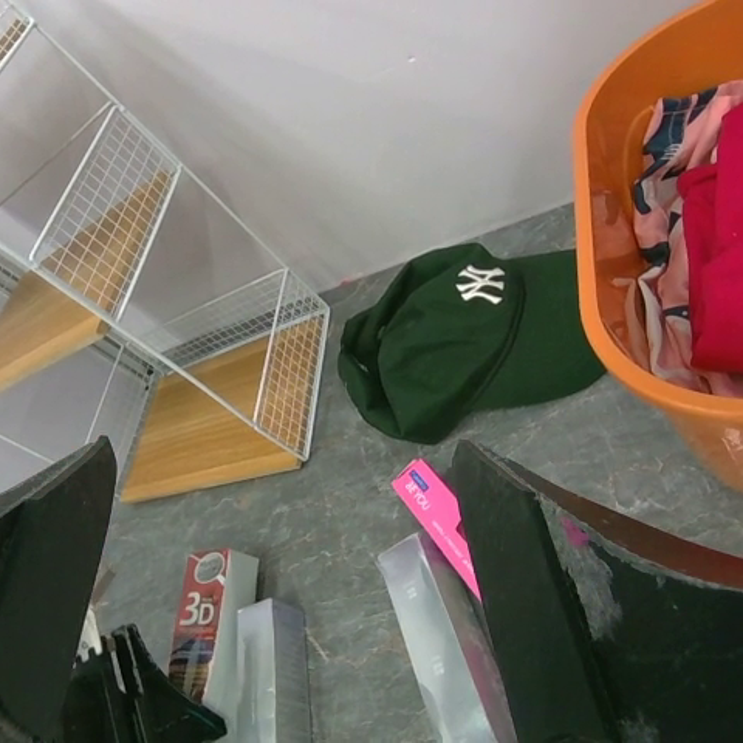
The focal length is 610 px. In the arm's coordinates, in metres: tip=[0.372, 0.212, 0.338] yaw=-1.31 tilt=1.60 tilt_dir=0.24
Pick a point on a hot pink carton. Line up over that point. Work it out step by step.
Hot pink carton: pixel (434, 503)
Going straight down, the gripper lands at: (649, 715)
Offset right in the image ≈ -0.085 m
Offset up in the image ≈ 0.147 m
Image right, in the arm's axes = (cos(yaw), sin(yaw)) = (cos(-1.31), sin(-1.31)) = (0.258, -0.966)
Image up, in the arm's axes = (-sin(yaw), cos(yaw)) = (0.966, 0.258)
Move = offset right × image right + offset up × image up = -0.085 × (0.258, -0.966) + 0.147 × (0.966, 0.258) = (0.120, 0.120) m
Target = tip + move = (0.372, 0.212) + (0.120, 0.120) = (0.492, 0.332) m
Distance to move = √(0.120² + 0.120²) = 0.170 m
Lined up before moving (within 0.02 m)? 0.170 ≥ 0.02, so no
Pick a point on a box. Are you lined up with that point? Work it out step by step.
Box: pixel (274, 703)
Going straight down, the gripper lands at: (649, 715)
Offset right in the image ≈ -0.235 m
Offset up in the image ≈ 0.035 m
Image right, in the arm's axes = (cos(yaw), sin(yaw)) = (cos(-1.31), sin(-1.31)) = (0.258, -0.966)
Image up, in the arm's axes = (-sin(yaw), cos(yaw)) = (0.966, 0.258)
Move = offset right × image right + offset up × image up = -0.235 × (0.258, -0.966) + 0.035 × (0.966, 0.258) = (-0.027, 0.236) m
Target = tip + move = (0.372, 0.212) + (-0.027, 0.236) = (0.345, 0.448) m
Distance to move = √((-0.027)² + 0.236²) = 0.238 m
Lined up (within 0.02 m)? 0.238 ≥ 0.02, so no
